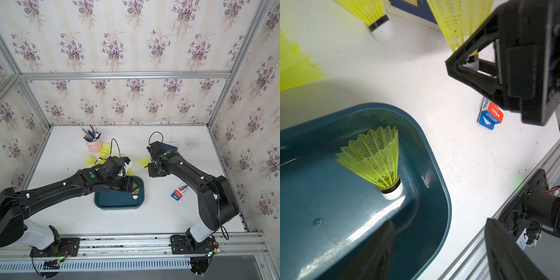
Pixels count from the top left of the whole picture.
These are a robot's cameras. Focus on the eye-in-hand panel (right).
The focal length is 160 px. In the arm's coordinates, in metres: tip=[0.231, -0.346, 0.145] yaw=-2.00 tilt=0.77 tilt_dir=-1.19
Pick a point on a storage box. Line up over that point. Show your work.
Storage box: pixel (293, 205)
Where the gripper would land: (392, 189)
Error right in the picture ≈ -0.088 m
Error up in the picture ≈ -0.009 m
Picture right, in the arm's axes = (cos(yaw), sin(yaw)) = (cos(-2.00), sin(-2.00)) = (-0.416, -0.909)
Picture up, in the arm's axes = (-sin(yaw), cos(yaw)) = (0.909, -0.416)
Move = error right · picture right + error up · picture up = -0.088 · (-0.416, -0.909) + (-0.009) · (0.909, -0.416) = (0.028, 0.084) m
New position = tip + move = (0.231, -0.346) + (0.028, 0.084) = (0.259, -0.262) m
Length of the move = √(0.028² + 0.084²) = 0.089 m
Lined up before the move (within 0.02 m)? 0.089 ≥ 0.02, so no
